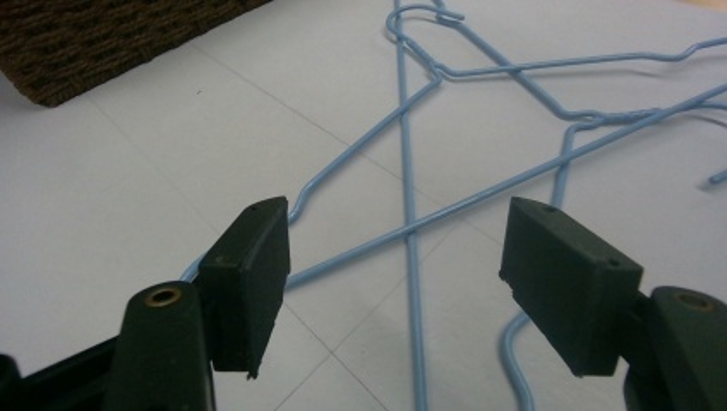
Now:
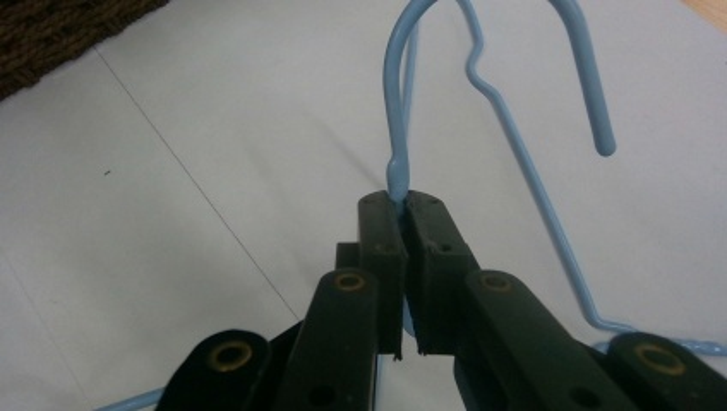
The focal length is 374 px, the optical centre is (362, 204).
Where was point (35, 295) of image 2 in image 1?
[149, 155]
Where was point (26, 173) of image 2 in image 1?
[143, 100]
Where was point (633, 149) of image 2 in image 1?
[563, 35]
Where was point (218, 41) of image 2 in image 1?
[269, 28]
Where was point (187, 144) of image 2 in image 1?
[253, 73]
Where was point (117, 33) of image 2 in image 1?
[203, 33]
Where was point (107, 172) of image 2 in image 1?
[198, 92]
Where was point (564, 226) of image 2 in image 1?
[527, 74]
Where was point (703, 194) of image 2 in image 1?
[621, 48]
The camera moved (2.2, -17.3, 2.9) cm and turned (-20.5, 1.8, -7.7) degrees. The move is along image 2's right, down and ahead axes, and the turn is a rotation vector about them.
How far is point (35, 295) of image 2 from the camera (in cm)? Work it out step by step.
Match in image 1: (149, 155)
Lens distortion: small
Without the rotation = (149, 155) rotated by (20.5, -1.8, 7.7) degrees = (121, -33)
Shift in y = -33 − 295 = -328 px
Pixels from centre = -33 − 204 = -237 px
Depth = (focal length × move down − pixels from centre × move ahead) ÷ shift = (374 × (-17.3) − (-237) × 2.9) ÷ (-328) = (-6470.2 − (-687.3)) ÷ (-328) = -5782.9 ÷ (-328) = 17.6 cm
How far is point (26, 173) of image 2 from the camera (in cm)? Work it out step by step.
Match in image 1: (143, 100)
Lens distortion: small
Without the rotation = (143, 100) rotated by (20.5, -1.8, 7.7) degrees = (108, -112)
Shift in y = -112 − 173 = -285 px
Pixels from centre = -112 − 204 = -316 px
Depth = (focal length × move down − pixels from centre × move ahead) ÷ shift = (374 × (-17.3) − (-316) × 2.9) ÷ (-285) = (-6470.2 − (-916.4)) ÷ (-285) = -5553.8 ÷ (-285) = 19.5 cm
